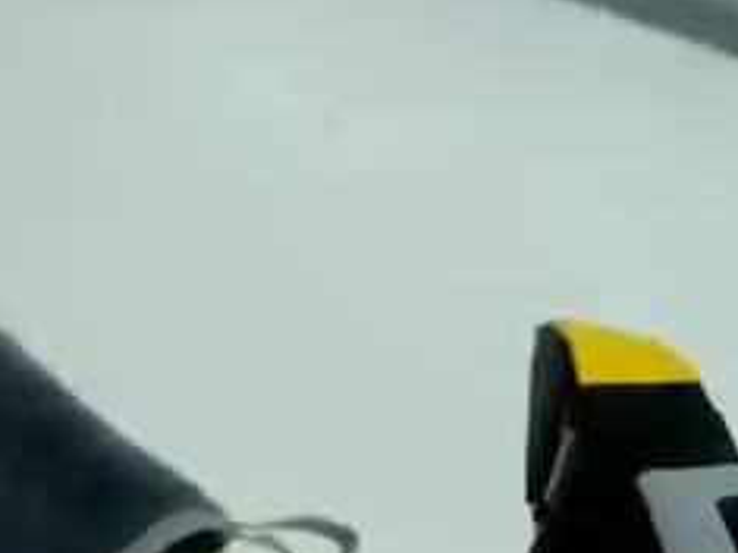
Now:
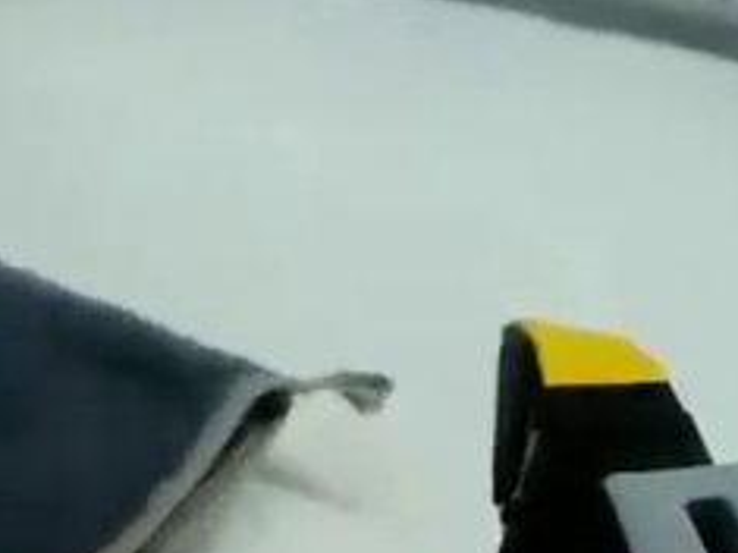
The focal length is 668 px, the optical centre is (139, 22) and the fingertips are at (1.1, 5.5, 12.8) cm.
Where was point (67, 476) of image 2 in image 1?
[8, 540]
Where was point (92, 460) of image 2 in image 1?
[32, 532]
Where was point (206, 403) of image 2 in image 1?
[136, 520]
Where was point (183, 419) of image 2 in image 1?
[112, 527]
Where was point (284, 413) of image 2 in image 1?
[217, 552]
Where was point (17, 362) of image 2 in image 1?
out of view
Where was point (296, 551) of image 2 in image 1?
out of view
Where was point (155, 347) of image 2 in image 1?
[106, 438]
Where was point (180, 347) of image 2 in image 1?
[125, 454]
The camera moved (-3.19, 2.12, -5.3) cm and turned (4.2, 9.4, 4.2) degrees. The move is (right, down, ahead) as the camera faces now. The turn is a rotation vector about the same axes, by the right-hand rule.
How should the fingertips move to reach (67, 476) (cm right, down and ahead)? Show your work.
Match in image 1: (8, 540)
Lens distortion: too large to triangulate
Depth ≈ 15.1 cm
Right of the camera ≈ -2.0 cm
Down from the camera ≈ 12.4 cm
Offset = (right, down, depth) − fingertips = (-2.0, 12.4, 15.1) − (1.1, 5.5, 12.8) = (-3.1, 6.9, 2.3) cm
Would closing now pinch that exact spot? no
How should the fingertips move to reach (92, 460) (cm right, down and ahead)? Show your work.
Match in image 1: (32, 532)
Lens distortion: too large to triangulate
Depth ≈ 15.7 cm
Right of the camera ≈ -1.3 cm
Down from the camera ≈ 12.2 cm
Offset = (right, down, depth) − fingertips = (-1.3, 12.2, 15.7) − (1.1, 5.5, 12.8) = (-2.4, 6.7, 2.9) cm
Would closing now pinch that exact spot? no
